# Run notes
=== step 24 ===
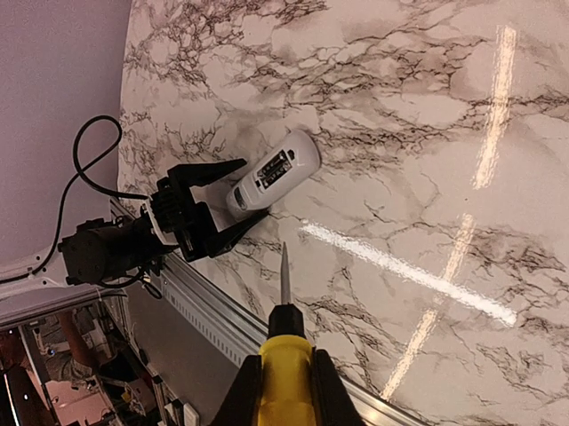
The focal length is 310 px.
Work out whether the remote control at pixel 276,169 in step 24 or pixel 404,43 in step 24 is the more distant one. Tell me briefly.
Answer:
It would be the remote control at pixel 276,169 in step 24.
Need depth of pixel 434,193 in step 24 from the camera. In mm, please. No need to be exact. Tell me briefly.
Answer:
I'd estimate 225 mm.
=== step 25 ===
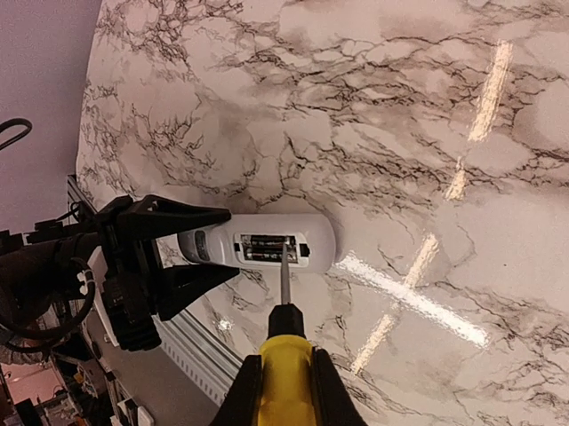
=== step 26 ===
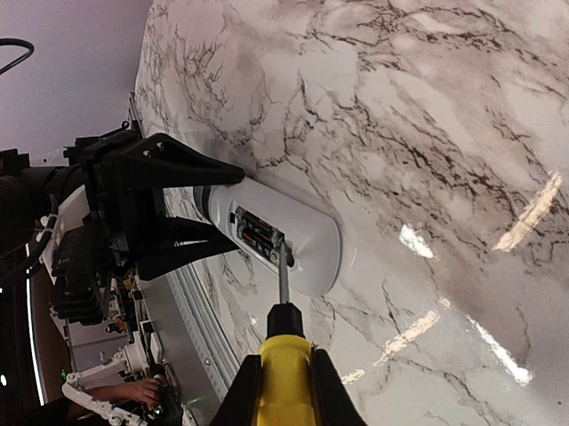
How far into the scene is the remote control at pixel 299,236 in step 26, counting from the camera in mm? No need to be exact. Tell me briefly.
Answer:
Looks like 148 mm.
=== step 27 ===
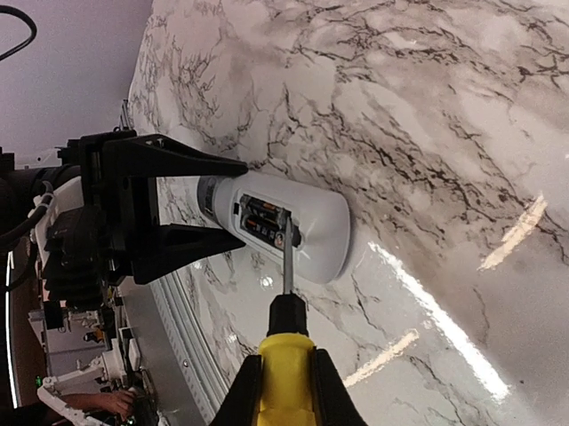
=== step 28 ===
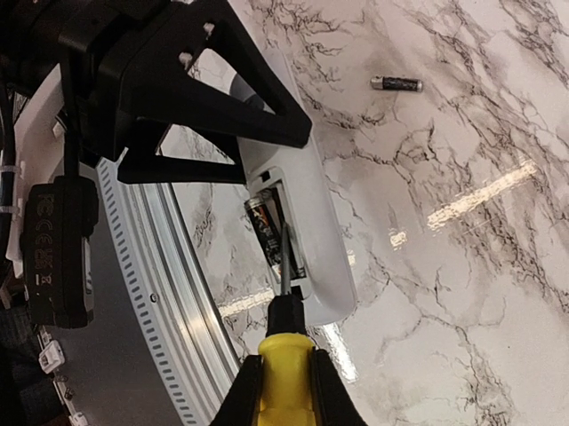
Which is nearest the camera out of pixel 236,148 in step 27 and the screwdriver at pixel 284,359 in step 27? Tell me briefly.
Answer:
The screwdriver at pixel 284,359 in step 27 is closest.
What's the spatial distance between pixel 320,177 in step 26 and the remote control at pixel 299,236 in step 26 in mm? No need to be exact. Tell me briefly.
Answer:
~32 mm
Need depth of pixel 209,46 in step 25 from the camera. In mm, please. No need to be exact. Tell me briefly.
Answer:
Around 281 mm.
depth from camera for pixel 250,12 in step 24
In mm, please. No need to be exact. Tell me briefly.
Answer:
The camera is 318 mm from pixel 250,12 in step 24.
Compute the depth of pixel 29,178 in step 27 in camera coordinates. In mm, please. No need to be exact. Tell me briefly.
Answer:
175 mm or so.
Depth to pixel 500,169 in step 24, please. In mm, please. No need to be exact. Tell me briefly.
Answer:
That's 185 mm.
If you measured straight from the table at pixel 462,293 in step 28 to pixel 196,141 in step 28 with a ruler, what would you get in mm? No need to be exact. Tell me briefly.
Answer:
Looks like 287 mm.
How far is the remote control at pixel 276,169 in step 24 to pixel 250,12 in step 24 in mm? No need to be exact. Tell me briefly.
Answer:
Estimated: 202 mm.
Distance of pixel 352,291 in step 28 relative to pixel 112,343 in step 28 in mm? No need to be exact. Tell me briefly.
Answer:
Best guess: 394 mm.
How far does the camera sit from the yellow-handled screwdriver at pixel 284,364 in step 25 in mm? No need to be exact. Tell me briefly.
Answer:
The depth is 83 mm.
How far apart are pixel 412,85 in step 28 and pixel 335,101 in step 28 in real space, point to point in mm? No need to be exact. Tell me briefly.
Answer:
Looks like 67 mm.
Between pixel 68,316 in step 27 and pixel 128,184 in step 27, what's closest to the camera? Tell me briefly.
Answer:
Should be pixel 128,184 in step 27.
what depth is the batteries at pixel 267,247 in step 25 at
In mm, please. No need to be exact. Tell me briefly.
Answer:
It's roughly 227 mm from the lens.
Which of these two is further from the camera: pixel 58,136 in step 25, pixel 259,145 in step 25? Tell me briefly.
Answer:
Pixel 58,136 in step 25 is further.
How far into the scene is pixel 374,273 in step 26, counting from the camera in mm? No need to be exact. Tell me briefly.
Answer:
131 mm.
